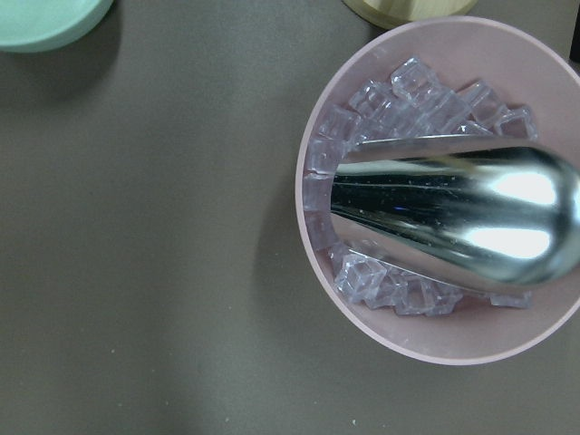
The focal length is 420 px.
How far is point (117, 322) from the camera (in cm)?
30.3
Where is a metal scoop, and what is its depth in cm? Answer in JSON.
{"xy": [476, 213], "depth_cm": 22.7}
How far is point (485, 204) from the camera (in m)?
0.226
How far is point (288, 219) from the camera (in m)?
0.323
